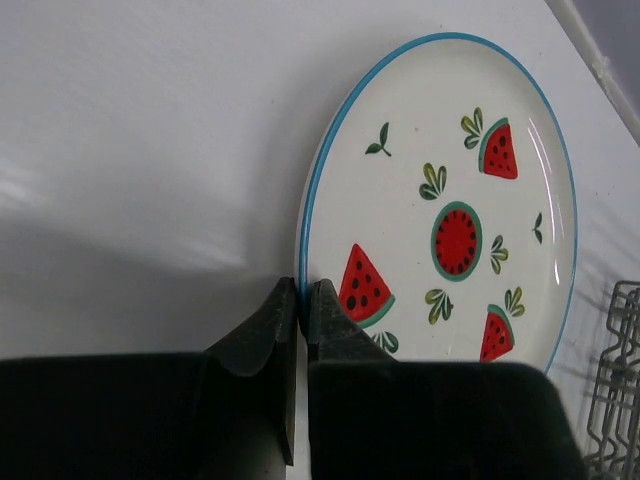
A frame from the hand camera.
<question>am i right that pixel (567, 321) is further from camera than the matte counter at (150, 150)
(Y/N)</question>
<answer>Y.</answer>
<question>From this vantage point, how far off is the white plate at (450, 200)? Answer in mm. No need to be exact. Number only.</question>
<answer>182</answer>
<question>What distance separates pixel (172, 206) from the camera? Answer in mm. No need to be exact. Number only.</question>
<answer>127</answer>
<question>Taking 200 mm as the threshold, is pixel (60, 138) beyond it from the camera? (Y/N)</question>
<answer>N.</answer>
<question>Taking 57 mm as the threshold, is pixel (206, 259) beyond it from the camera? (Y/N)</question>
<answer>Y.</answer>
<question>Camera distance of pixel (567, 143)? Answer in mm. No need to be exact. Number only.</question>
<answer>262</answer>
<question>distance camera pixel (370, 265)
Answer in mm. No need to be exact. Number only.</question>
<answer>159</answer>
